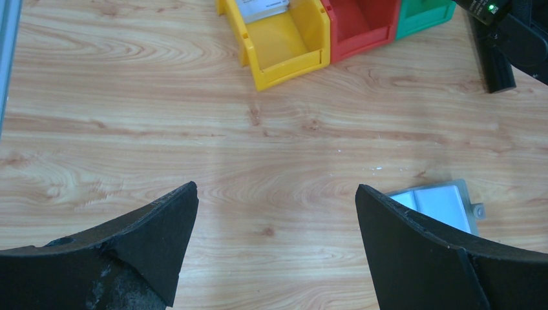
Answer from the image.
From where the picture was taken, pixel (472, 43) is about 0.510 metres away.
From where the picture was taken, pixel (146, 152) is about 0.381 metres away.
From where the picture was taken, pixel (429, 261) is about 0.079 metres away.
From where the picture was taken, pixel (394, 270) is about 0.102 metres away.
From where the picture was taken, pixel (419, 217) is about 0.100 metres away.
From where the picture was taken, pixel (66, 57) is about 0.380 metres away.
